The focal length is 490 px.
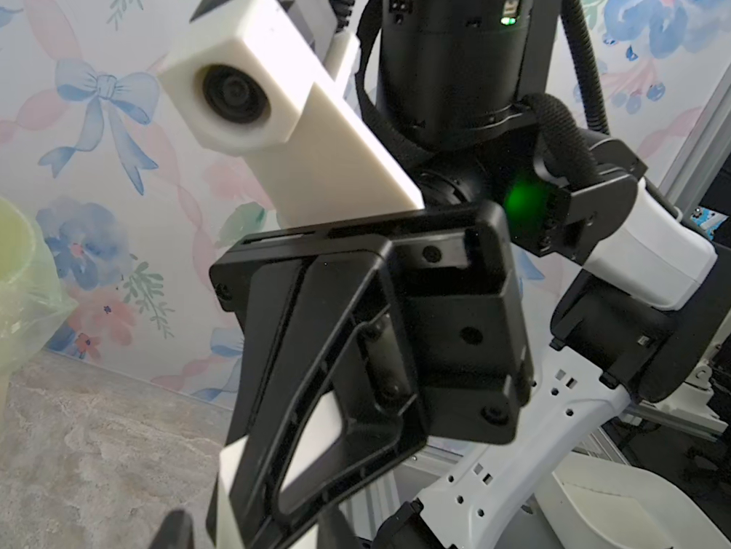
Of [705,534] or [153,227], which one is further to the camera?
[705,534]

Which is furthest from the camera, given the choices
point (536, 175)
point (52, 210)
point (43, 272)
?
point (52, 210)

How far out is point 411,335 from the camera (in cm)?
16.7

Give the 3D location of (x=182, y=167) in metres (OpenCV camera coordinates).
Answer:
(-0.253, -0.138, 0.633)

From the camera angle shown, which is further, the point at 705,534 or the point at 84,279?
the point at 705,534

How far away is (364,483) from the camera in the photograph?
0.486ft

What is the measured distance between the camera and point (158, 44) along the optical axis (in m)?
0.57

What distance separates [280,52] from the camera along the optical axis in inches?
4.57

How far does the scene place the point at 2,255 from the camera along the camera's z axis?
0.36 meters

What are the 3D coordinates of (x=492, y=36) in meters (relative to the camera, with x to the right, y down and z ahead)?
(0.044, -0.081, 0.188)

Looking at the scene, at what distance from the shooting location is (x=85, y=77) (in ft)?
1.89

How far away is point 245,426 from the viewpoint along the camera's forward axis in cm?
12.8

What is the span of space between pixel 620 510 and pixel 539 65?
2.799ft

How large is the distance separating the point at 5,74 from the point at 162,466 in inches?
20.84

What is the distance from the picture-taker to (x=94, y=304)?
2.298ft

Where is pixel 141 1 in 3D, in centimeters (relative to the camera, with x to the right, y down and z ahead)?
(-27.7, -31.8, 54.9)

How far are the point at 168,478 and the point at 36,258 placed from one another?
36.1 cm

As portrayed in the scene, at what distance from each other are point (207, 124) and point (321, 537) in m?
0.10

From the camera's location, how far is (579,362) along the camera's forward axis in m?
0.47

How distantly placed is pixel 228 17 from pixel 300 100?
26mm

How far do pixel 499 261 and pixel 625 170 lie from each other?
0.16 m

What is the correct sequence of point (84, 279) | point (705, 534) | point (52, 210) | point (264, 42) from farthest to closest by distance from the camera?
point (705, 534) → point (84, 279) → point (52, 210) → point (264, 42)

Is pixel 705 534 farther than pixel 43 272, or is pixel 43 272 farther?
pixel 705 534
